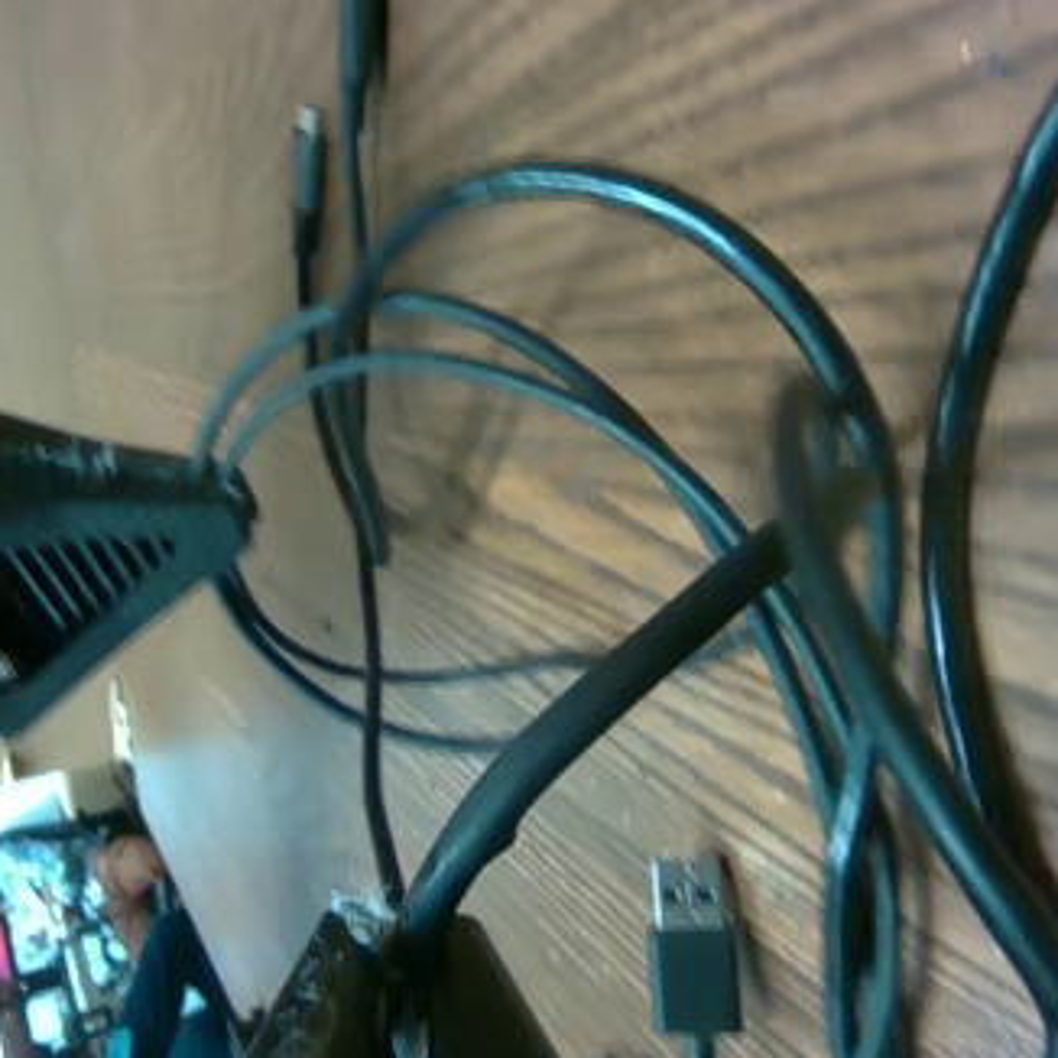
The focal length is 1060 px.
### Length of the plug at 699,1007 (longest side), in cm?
3.0

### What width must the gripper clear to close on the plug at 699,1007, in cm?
1.4

